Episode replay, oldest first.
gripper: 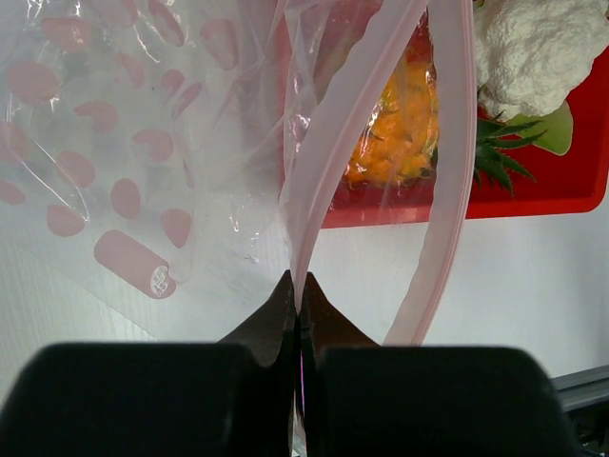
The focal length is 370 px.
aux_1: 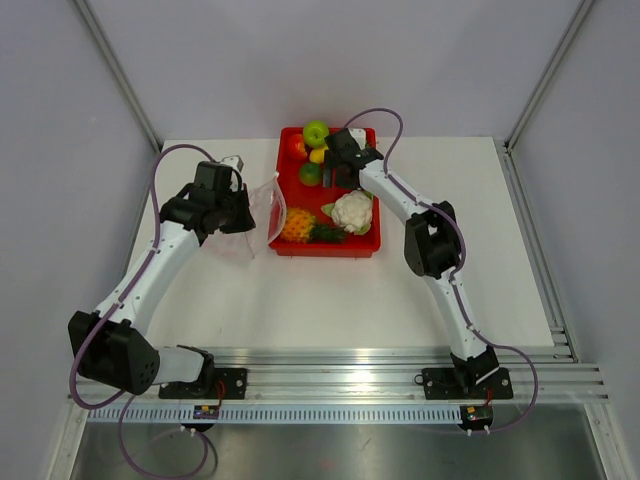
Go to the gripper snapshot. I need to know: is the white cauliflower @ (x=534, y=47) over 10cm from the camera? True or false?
true
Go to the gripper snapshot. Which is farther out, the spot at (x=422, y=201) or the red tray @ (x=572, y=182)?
The red tray @ (x=572, y=182), by depth.
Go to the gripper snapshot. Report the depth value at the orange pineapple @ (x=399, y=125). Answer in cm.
The orange pineapple @ (x=399, y=125) sits about 25.4cm away.
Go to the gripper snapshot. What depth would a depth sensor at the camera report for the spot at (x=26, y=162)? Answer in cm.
Somewhere near 26.4cm.
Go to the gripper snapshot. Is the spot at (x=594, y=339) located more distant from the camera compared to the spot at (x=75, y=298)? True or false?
true
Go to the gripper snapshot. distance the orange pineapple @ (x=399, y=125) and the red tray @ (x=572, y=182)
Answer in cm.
Approximately 19.3cm.
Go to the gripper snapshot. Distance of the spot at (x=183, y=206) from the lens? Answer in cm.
About 29.8cm.
